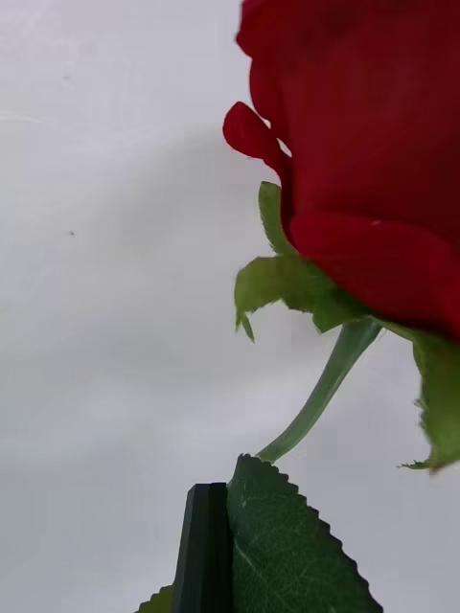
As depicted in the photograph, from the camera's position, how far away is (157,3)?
126mm

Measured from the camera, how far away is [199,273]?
0.155 m

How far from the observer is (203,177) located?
14.3 cm

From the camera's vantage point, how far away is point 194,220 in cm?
14.8

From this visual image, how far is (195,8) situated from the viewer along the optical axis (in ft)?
0.416

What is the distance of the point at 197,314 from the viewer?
160 millimetres

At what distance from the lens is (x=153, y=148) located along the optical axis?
0.140 m

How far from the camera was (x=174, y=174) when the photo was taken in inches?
5.62
